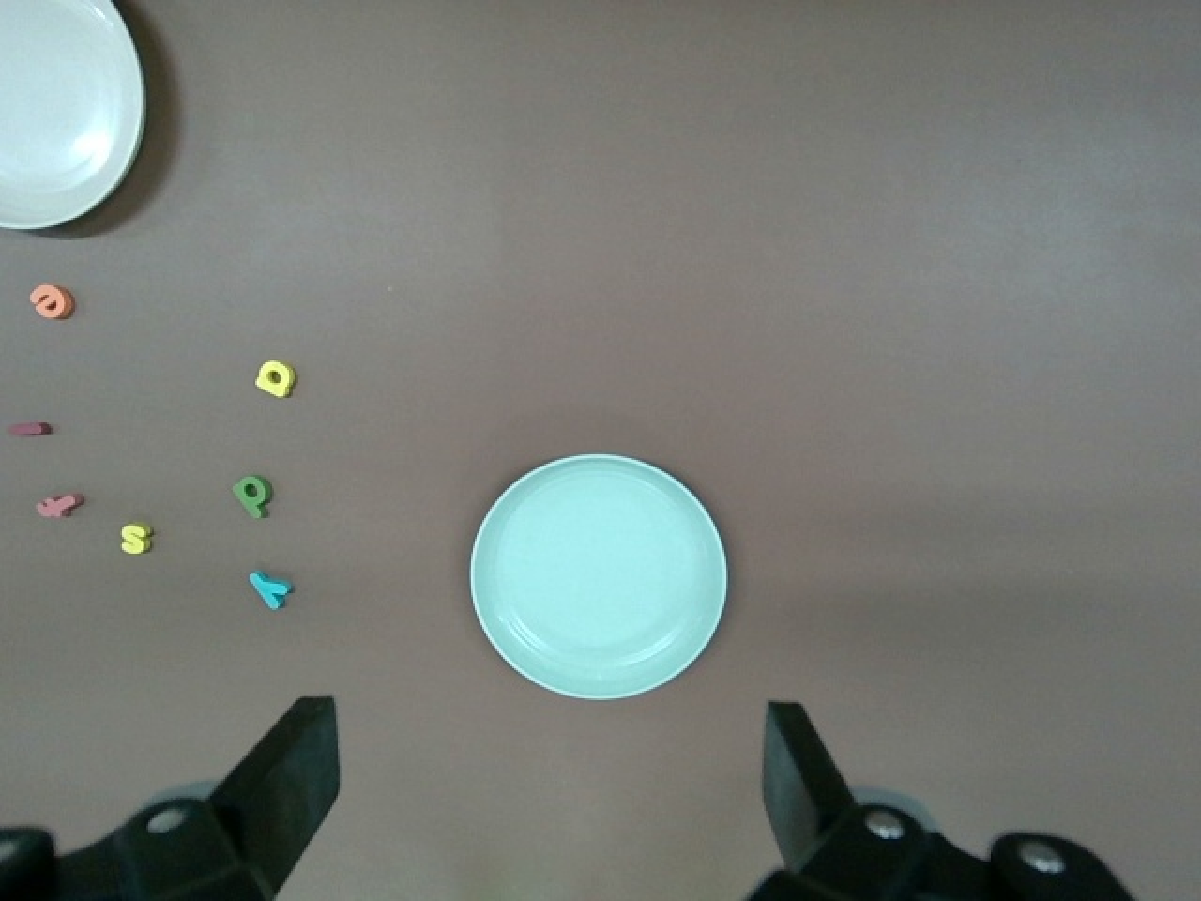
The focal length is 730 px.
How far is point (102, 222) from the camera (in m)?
0.56
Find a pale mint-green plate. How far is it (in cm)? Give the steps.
Pixel: (597, 558)
Edges: (471, 577), (725, 577)
Apparent span = 725 - 471 = 254 px
Real span ~ 19.8 cm
Depth = focal length * real span / apparent span = 730 * 19.8 / 254 = 56.9 cm
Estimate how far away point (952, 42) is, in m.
0.51
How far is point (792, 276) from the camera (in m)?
0.54
